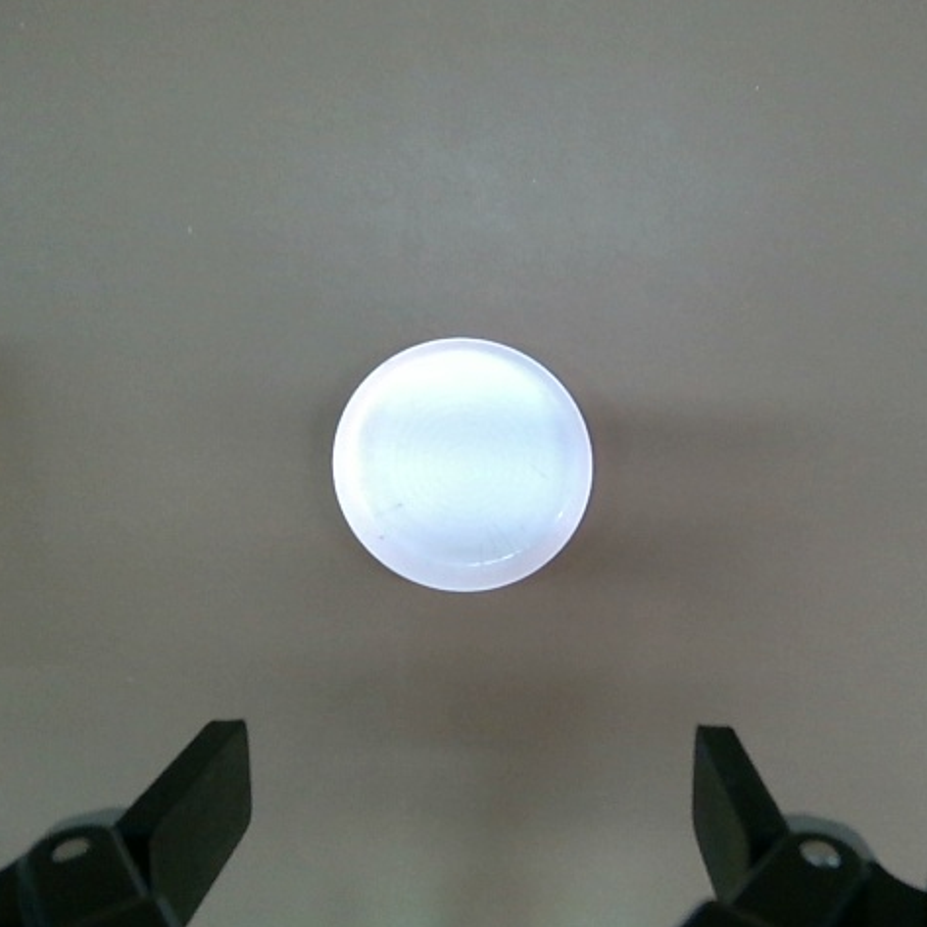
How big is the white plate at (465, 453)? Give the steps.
True size ≈ 18.4 cm
Edge pixels: (334, 465), (590, 465)
Apparent size = 590 − 334 = 256 px
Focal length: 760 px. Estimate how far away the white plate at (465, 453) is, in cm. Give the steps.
Depth = focal length × true size ÷ apparent size = 760 × 18.4 ÷ 256 = 54.6 cm
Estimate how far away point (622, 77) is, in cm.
50.3
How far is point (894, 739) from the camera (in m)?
0.609
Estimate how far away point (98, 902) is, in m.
0.096
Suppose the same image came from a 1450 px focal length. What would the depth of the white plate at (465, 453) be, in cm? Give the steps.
Depth = focal length × true size ÷ apparent size = 1450 × 18.4 ÷ 256 = 104.2 cm
